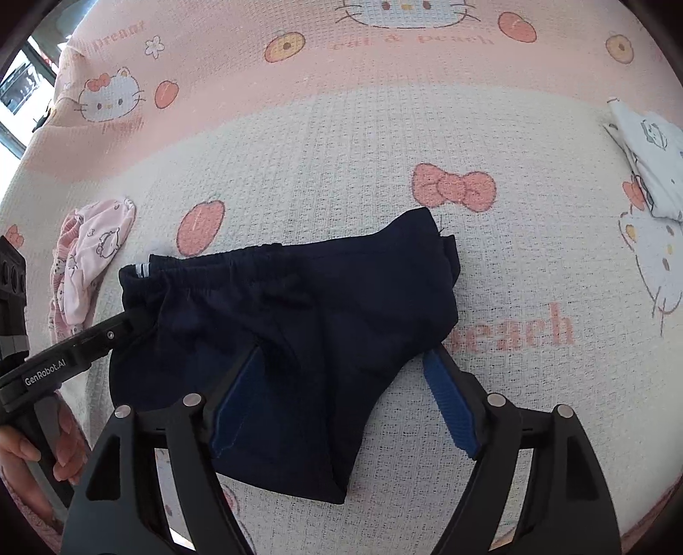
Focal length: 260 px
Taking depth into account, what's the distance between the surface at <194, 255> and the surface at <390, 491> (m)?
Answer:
0.20 m
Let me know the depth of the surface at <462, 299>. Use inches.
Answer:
5 in
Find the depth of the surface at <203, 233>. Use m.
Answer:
0.18 m
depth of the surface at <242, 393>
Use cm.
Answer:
9 cm
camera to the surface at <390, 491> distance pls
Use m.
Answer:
0.09 m
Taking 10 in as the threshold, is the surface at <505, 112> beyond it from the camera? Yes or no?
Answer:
no
